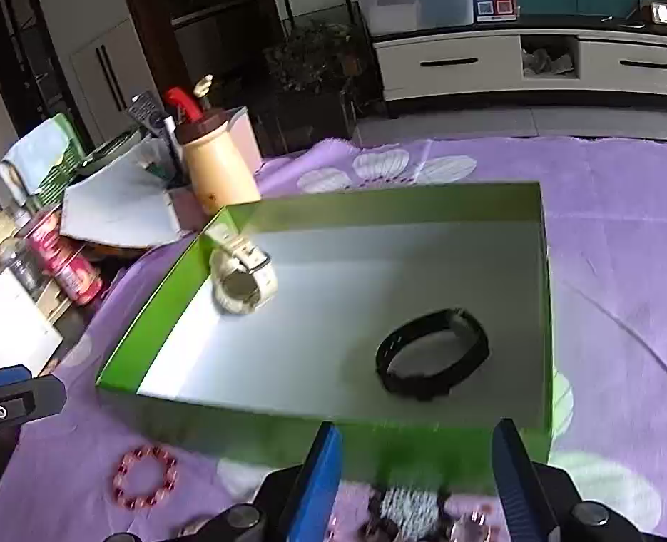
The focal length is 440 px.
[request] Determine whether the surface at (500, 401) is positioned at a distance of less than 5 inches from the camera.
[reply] no
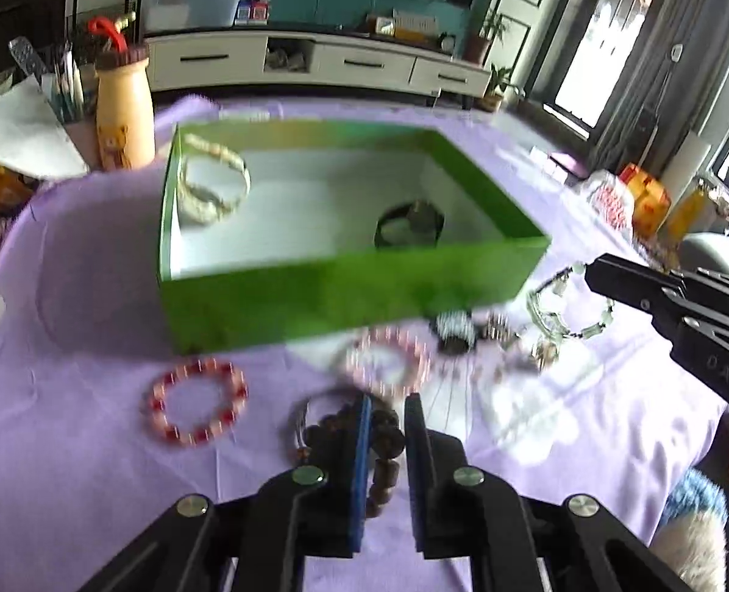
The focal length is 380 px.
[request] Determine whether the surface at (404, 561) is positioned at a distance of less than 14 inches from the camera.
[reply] yes
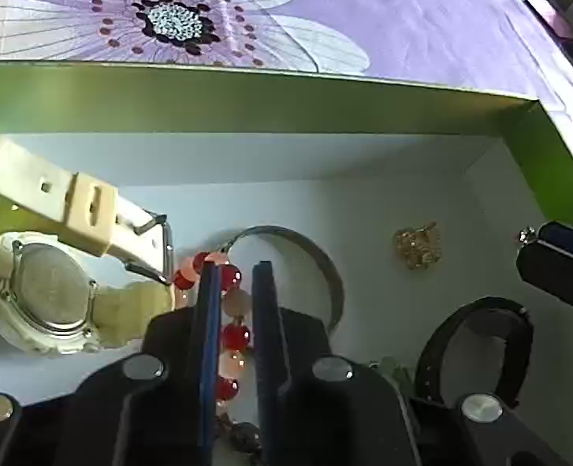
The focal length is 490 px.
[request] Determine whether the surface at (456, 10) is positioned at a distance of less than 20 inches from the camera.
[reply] yes
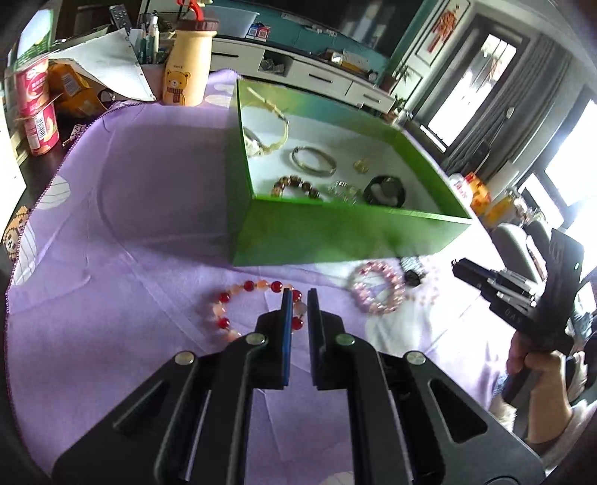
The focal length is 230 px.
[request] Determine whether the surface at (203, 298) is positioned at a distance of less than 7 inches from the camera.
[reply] yes
